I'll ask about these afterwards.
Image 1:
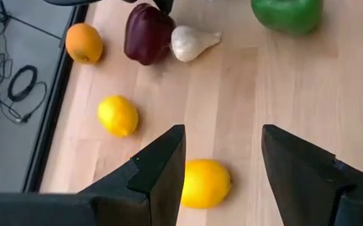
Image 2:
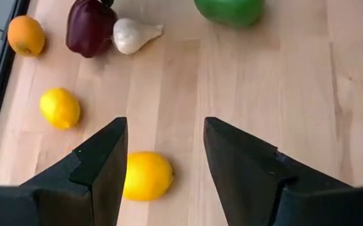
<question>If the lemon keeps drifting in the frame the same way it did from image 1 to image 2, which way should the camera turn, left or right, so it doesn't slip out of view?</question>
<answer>Left.</answer>
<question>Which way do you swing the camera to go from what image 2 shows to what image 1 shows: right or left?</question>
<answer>Left.</answer>
